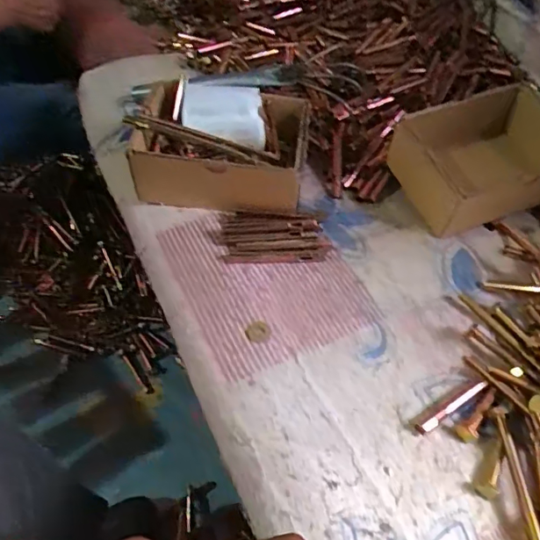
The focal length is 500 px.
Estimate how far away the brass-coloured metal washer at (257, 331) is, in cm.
46.8
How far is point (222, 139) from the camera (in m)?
0.529
